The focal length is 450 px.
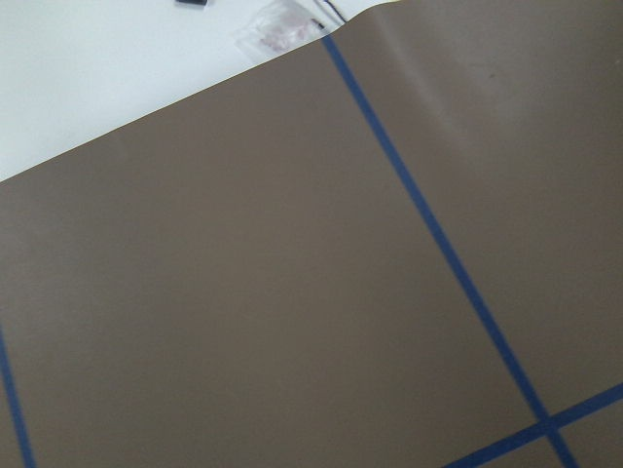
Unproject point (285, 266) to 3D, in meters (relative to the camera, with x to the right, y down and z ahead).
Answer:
(-0.023, 0.027, 0.401)

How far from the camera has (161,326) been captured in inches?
15.67

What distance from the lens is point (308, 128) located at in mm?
432

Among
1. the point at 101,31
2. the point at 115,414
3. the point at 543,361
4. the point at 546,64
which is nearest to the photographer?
the point at 543,361

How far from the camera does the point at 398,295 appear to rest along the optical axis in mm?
384

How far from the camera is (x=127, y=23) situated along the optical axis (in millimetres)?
614

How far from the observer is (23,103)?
1.970ft

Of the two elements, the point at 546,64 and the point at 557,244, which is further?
the point at 546,64

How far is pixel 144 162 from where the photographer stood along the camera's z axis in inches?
17.41

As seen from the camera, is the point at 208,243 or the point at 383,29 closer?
the point at 208,243

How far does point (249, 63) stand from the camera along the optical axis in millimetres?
574

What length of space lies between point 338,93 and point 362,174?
3.44 inches

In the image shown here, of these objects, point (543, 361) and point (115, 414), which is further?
point (115, 414)

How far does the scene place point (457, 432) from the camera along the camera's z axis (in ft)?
1.155

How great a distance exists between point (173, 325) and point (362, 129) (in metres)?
0.248

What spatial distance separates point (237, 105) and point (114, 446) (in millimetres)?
325

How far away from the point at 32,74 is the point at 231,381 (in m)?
0.517

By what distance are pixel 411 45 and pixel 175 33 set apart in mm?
330

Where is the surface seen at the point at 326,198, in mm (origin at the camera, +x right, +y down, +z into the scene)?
(14, -34, 413)

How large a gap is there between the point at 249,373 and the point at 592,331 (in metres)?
0.279

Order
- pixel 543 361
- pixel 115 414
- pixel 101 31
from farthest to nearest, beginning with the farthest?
pixel 101 31, pixel 115 414, pixel 543 361

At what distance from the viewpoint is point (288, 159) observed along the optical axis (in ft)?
1.399

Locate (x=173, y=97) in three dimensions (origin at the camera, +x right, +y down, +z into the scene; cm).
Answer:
(-17.6, -17.7, 57.8)
